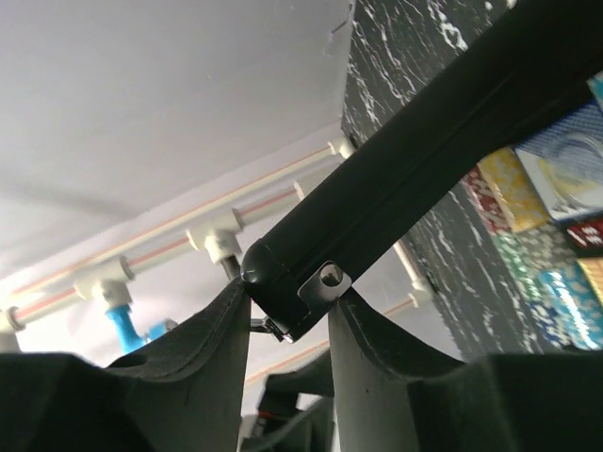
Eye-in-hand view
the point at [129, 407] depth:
4.0 cm
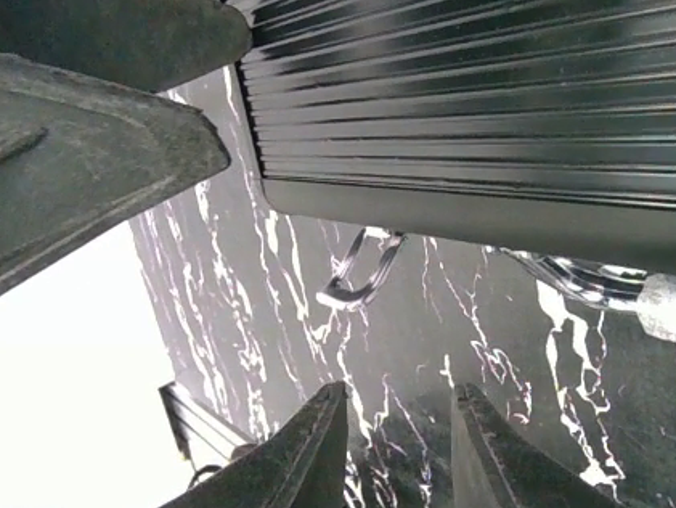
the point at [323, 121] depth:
20.3 cm
